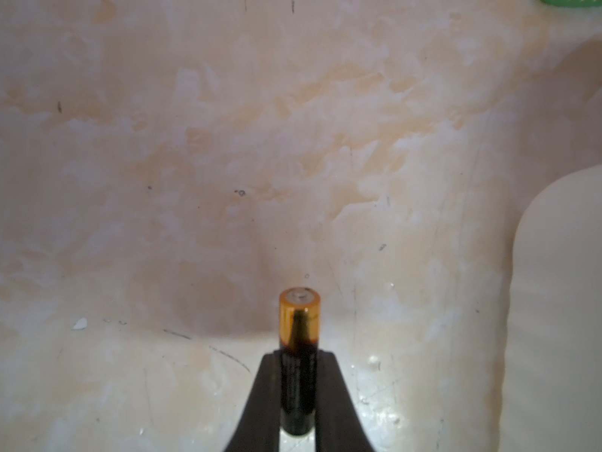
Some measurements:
### Any idea how far the surface at (25, 255) is from the surface at (346, 210)? Answer in cm. A rough figure will do.
16

### How far apart are the surface at (149, 161) and the surface at (75, 419) in real space, point to point? Answer in cm. A rough figure will do.
12

### Give me the direct distance from the surface at (445, 425) to the surface at (73, 421). Answer in cm. A rough figure will do.
19

### Along the viewing direction, how far away is the surface at (346, 210)? Answer in cm. A rough figure will do.
13

